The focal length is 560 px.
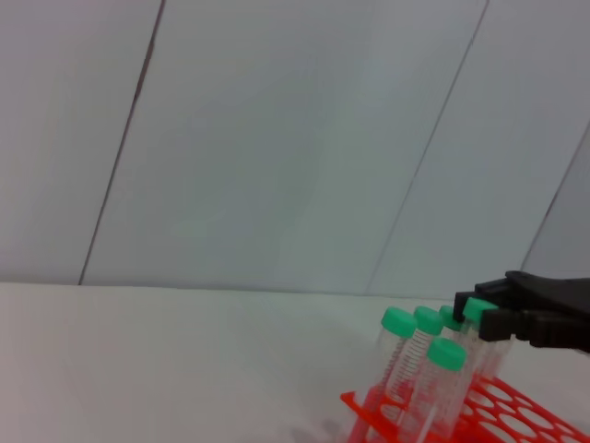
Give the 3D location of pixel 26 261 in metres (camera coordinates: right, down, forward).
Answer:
(-0.222, 0.032, 0.479)

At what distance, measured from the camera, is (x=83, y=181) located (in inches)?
18.98

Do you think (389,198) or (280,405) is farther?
(389,198)

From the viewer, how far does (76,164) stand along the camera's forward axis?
0.473 metres

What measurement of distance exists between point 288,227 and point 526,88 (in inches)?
16.89

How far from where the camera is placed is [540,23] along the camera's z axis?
774 mm

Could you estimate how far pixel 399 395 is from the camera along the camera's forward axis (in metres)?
0.359

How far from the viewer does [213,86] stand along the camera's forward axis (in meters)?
0.519

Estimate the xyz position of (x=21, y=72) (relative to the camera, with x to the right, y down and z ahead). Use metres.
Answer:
(-0.200, -0.114, 0.425)

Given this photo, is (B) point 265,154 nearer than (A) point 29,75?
No

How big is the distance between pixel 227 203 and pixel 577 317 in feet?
1.124

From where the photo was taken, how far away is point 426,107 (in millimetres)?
700

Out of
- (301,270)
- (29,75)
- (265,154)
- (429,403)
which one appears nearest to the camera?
(429,403)

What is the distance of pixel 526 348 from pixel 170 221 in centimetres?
56.7

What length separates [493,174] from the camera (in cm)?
84.6

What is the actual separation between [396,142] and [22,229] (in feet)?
1.417

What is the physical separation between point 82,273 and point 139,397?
0.576 ft

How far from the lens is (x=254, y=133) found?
56.5 centimetres

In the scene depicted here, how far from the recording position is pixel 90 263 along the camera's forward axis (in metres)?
0.514

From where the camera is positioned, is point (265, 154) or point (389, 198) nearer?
point (265, 154)

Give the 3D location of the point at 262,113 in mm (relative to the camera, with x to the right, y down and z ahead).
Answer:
(-27, -110, 562)

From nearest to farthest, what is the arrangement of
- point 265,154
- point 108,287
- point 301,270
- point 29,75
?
point 29,75 → point 108,287 → point 265,154 → point 301,270

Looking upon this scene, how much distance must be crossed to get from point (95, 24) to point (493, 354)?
0.415 meters
